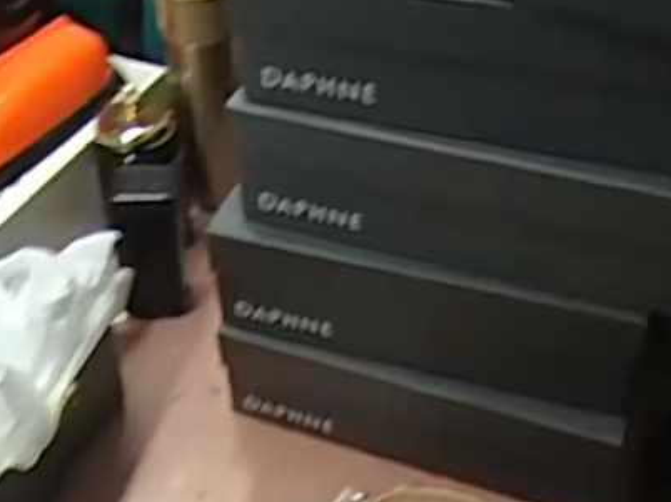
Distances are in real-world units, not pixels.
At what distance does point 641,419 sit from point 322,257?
56.3 centimetres

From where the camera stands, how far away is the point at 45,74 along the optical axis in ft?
2.906

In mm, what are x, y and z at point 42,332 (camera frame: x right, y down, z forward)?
(-191, 53, 668)

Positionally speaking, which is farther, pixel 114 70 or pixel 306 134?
pixel 114 70

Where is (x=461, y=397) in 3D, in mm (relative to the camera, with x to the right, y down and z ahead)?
(86, 100, 697)

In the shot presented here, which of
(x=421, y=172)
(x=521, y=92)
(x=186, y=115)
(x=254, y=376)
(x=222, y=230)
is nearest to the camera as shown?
(x=521, y=92)

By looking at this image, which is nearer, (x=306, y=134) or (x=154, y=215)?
(x=306, y=134)

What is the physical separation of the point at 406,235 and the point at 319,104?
103mm

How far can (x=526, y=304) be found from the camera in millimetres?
639

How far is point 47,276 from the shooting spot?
2.356 feet

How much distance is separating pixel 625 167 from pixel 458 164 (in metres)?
0.096

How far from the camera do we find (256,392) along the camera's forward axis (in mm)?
782

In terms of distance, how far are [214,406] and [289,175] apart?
246 mm

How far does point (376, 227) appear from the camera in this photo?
0.652 meters

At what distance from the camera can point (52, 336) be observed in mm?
677

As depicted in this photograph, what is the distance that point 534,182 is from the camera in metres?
0.574

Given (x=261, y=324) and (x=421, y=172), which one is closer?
(x=421, y=172)

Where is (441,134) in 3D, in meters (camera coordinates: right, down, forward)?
(0.063, -0.070, 0.599)

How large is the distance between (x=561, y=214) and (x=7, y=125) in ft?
1.676

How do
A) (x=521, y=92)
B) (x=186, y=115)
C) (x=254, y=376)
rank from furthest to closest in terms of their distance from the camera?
(x=186, y=115), (x=254, y=376), (x=521, y=92)

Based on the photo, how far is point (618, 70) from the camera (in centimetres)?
53.0

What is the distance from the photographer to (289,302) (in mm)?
708

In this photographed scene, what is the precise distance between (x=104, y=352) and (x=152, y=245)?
9.3cm
